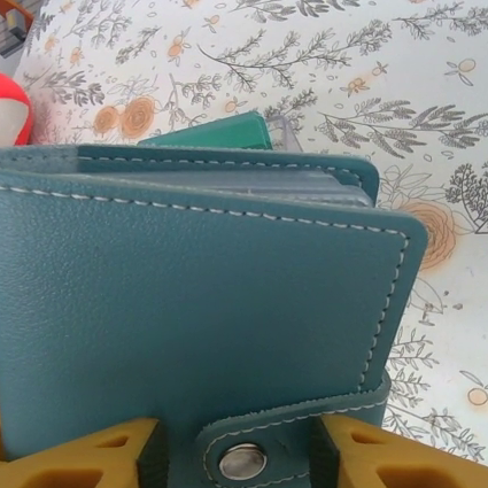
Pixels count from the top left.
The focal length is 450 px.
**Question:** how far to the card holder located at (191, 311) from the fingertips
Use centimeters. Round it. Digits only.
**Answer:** 3

